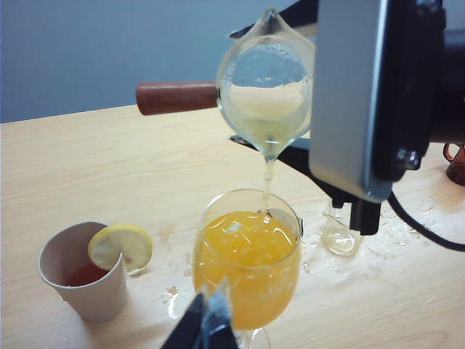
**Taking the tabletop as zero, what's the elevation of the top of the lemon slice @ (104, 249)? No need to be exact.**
113 millimetres

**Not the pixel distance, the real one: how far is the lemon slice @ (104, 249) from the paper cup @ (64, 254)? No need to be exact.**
59 millimetres

